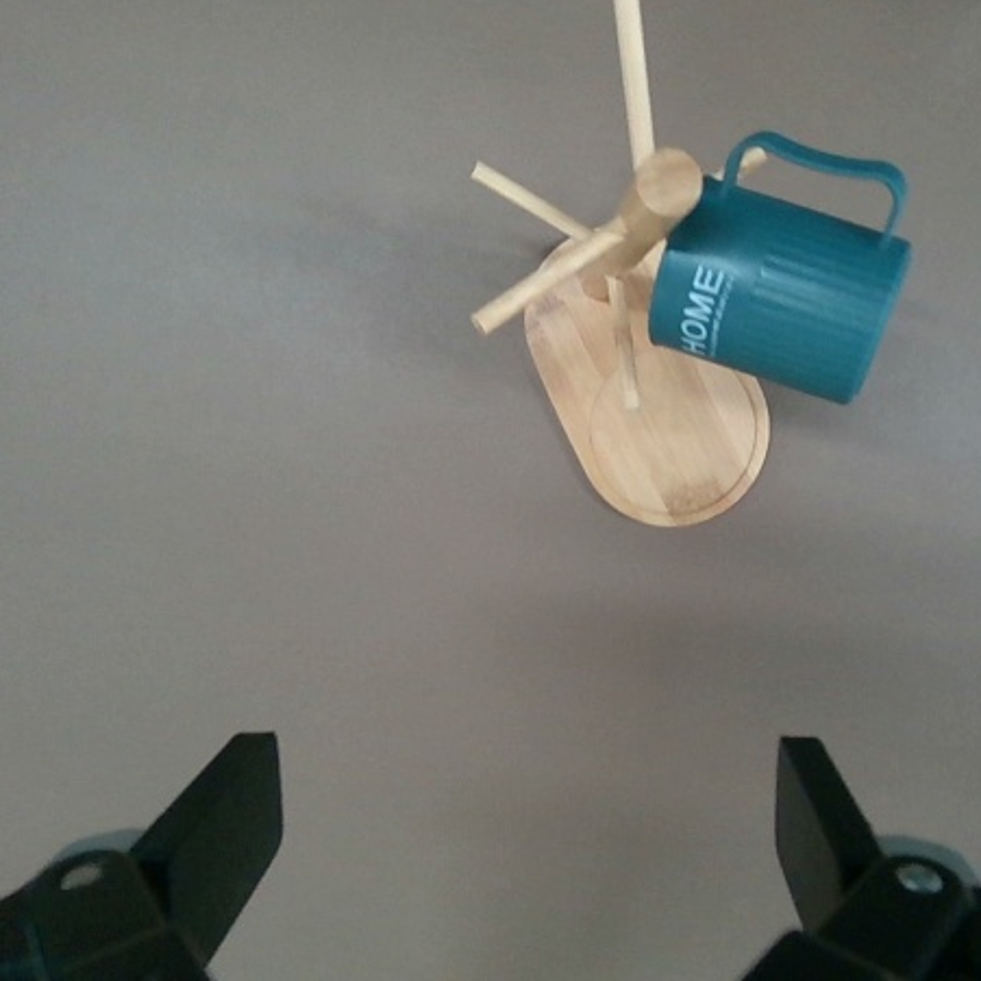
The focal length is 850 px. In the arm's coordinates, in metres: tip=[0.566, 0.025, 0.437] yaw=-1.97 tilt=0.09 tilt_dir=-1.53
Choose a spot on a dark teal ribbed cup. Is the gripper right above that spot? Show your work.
Dark teal ribbed cup: at (775, 290)
Spot straight below the gripper: (520, 524)
Offset right in the image ≈ 0.109 m
Offset up in the image ≈ 0.125 m
Image right, in the arm's axes = (cos(yaw), sin(yaw)) = (cos(-1.97), sin(-1.97)) = (-0.389, -0.921)
Image up, in the arm's axes = (-sin(yaw), cos(yaw)) = (0.921, -0.389)
Move = offset right * image right + offset up * image up = 0.109 * (-0.389, -0.921) + 0.125 * (0.921, -0.389) = (0.073, -0.149) m
New position = tip + move = (0.566, 0.025) + (0.073, -0.149) = (0.639, -0.124) m
Length of the move = sqrt(0.073^2 + (-0.149)^2) = 0.166 m
Lined up (within 0.02 m)? 0.166 >= 0.02, so no
